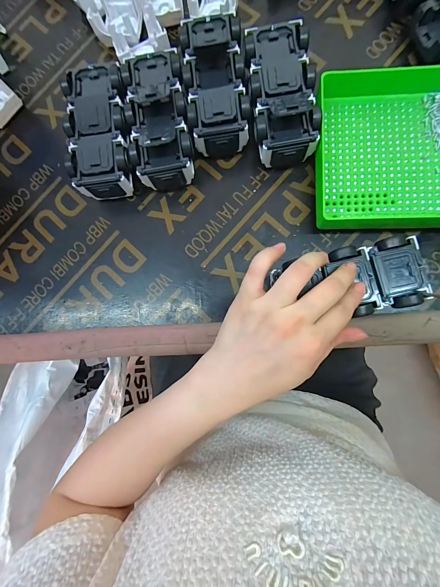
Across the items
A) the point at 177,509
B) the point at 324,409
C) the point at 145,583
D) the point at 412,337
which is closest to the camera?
the point at 145,583

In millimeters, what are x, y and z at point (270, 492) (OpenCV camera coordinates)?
(41, 161, 218)

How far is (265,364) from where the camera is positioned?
0.198m

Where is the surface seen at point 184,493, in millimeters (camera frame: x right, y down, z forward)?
(-30, 168, 227)

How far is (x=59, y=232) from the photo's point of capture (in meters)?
0.308

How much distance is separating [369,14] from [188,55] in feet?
0.698

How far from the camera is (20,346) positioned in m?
0.288

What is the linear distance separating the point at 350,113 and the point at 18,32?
41.0 cm

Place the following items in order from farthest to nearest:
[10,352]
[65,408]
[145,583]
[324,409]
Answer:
[65,408], [324,409], [10,352], [145,583]

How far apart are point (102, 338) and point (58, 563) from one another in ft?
0.578

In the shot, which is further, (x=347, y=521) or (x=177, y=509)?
(x=177, y=509)

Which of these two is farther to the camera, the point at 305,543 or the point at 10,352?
the point at 10,352

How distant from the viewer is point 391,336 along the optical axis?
26.3cm

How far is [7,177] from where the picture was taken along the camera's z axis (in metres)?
0.318

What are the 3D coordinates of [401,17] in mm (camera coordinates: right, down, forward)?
(198, -300, 293)

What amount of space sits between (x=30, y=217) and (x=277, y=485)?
0.374 metres

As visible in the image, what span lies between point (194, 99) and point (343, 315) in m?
0.248

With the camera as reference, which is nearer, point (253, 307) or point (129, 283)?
point (253, 307)

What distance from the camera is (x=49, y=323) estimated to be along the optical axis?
30.2cm

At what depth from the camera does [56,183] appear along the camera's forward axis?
1.026 feet

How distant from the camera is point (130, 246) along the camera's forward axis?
301mm

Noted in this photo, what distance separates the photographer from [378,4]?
0.983 ft

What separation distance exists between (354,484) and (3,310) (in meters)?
0.387
